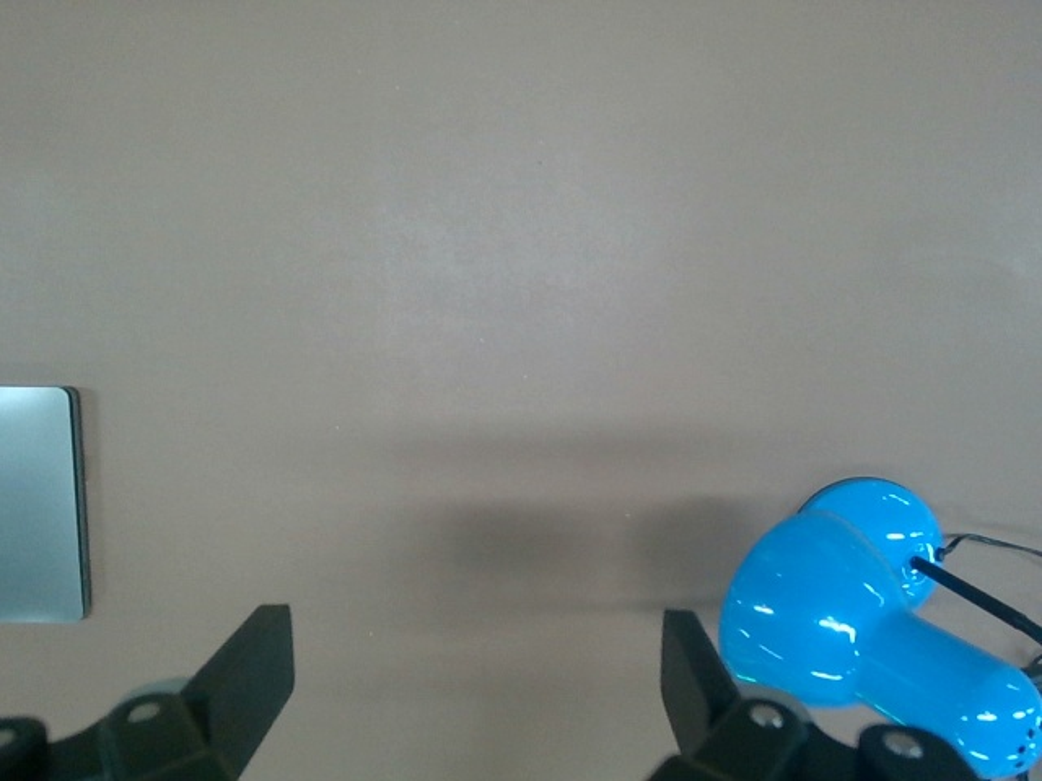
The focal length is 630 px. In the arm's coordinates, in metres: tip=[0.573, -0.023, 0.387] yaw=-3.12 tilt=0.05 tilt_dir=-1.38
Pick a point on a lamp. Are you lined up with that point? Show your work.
Lamp: at (819, 625)
Where the gripper would land: (512, 430)
Offset right in the image ~ 0.165 m
Offset up in the image ~ -0.077 m
Image right, in the arm's axes = (cos(yaw), sin(yaw)) = (cos(-3.12), sin(-3.12)) = (-1.000, -0.022)
Image up, in the arm's axes = (-sin(yaw), cos(yaw)) = (0.022, -1.000)
Move = offset right * image right + offset up * image up = 0.165 * (-1.000, -0.022) + (-0.077) * (0.022, -1.000) = (-0.167, 0.073) m
New position = tip + move = (0.573, -0.023) + (-0.167, 0.073) = (0.406, 0.050) m
Distance to move = sqrt((-0.167)**2 + 0.073**2) = 0.182 m
Lined up (within 0.02 m)? 0.182 >= 0.02, so no
